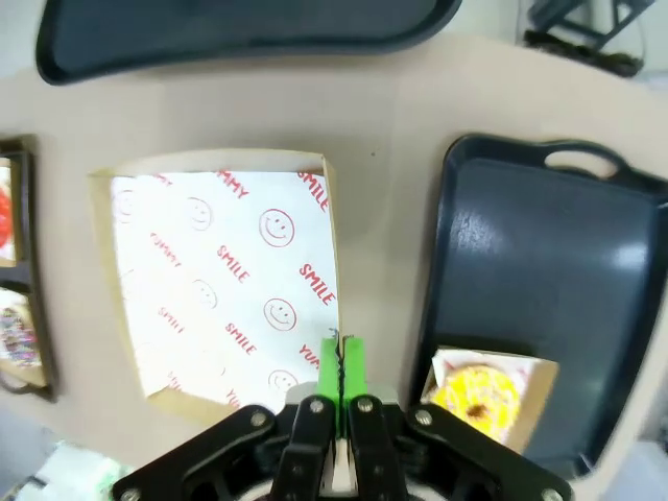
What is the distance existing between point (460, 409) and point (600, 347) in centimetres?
18.6

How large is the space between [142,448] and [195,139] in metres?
0.44

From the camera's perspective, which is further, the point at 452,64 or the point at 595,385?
the point at 595,385

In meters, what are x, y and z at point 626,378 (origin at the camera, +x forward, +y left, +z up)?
(0.341, -0.350, -0.144)

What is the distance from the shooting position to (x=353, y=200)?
348mm

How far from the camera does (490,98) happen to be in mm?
313

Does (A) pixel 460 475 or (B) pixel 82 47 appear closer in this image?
(A) pixel 460 475

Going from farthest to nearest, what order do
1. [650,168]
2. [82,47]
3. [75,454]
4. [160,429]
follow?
1. [75,454]
2. [160,429]
3. [650,168]
4. [82,47]

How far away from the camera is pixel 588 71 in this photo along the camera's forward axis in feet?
0.96

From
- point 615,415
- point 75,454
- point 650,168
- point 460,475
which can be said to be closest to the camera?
point 460,475

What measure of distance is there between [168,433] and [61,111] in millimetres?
442

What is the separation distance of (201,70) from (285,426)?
0.36 metres

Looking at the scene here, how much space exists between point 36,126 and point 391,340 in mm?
516

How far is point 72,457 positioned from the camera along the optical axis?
58.5 cm

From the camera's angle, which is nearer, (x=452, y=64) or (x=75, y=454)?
(x=452, y=64)

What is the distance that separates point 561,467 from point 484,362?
24.0 cm

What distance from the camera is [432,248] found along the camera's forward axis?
333 mm

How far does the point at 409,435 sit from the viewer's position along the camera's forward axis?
9.8 cm

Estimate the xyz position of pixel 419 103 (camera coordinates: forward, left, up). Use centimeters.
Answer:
(32.2, -7.7, 14.2)

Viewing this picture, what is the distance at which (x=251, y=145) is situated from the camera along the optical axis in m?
0.34

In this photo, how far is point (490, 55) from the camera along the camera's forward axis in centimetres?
30.3

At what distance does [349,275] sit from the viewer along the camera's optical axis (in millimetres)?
364

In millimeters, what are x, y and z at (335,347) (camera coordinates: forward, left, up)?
(106, 0, -25)
